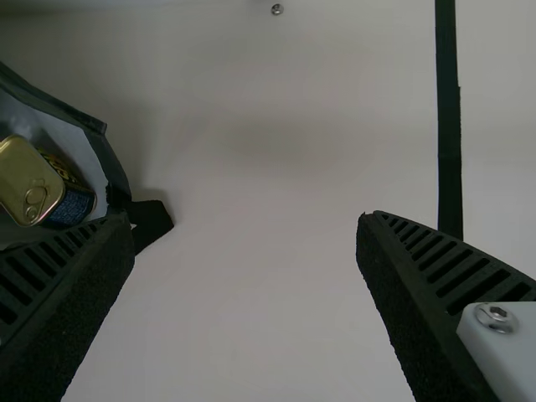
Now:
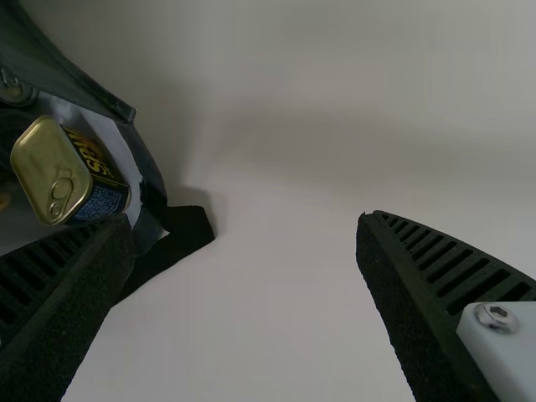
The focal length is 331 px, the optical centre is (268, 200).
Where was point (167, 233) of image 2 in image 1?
[134, 225]
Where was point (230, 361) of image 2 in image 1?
[194, 320]
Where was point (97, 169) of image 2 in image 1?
[67, 177]
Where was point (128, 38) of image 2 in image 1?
[83, 66]
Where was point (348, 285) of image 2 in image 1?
[280, 247]
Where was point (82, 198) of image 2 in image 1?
[56, 202]
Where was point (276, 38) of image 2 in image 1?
[212, 65]
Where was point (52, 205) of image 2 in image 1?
[28, 209]
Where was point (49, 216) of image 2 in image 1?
[26, 219]
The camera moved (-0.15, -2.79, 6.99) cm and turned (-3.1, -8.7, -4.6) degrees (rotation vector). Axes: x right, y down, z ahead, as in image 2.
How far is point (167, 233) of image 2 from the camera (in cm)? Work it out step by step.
Same point in image 1: (134, 225)
Lens distortion: small
With the camera's turn undone = (134, 225) rotated by (3.1, 8.7, 4.6) degrees = (189, 198)
Shift in y = 198 - 233 = -35 px
Pixels from centre = 198 - 200 = -2 px
Depth = (focal length * move down - pixels from centre * move ahead) / shift = (331 * (-2.79) - (-2) * 6.99) / (-35) = (-923.49 - (-13.98)) / (-35) = -909.51 / (-35) = 26.0 cm
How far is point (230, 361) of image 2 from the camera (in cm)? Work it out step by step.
Same point in image 1: (194, 320)
Lens distortion: small
With the camera's turn undone = (194, 320) rotated by (3.1, 8.7, 4.6) degrees = (238, 293)
Shift in y = 293 - 361 = -68 px
Pixels from centre = 293 - 200 = 93 px
Depth = (focal length * move down - pixels from centre * move ahead) / shift = (331 * (-2.79) - 93 * 6.99) / (-68) = (-923.49 - 650.07) / (-68) = -1573.56 / (-68) = 23.1 cm
